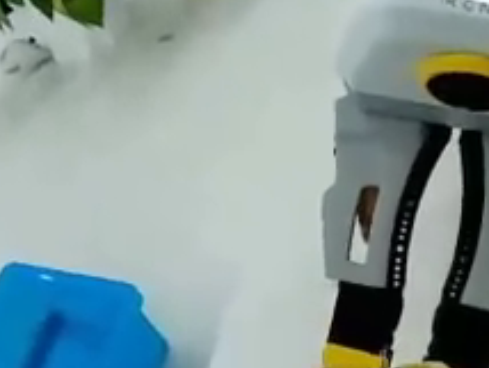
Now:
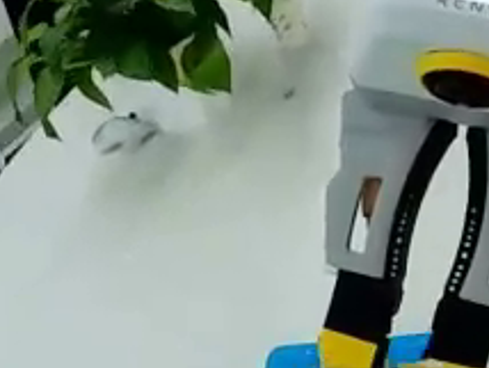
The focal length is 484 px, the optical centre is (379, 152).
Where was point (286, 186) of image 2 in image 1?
[116, 124]
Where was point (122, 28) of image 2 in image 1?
out of view
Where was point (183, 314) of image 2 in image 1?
out of view
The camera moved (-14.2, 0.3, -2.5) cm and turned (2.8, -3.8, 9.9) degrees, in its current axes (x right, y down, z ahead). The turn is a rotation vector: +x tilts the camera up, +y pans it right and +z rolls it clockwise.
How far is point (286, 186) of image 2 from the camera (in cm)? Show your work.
Match in image 1: (116, 124)
Lens distortion: too large to triangulate
Depth ≈ 48.0 cm
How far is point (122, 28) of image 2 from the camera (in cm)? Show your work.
Match in image 1: out of view, so can't triangulate
Depth ≈ 46.5 cm
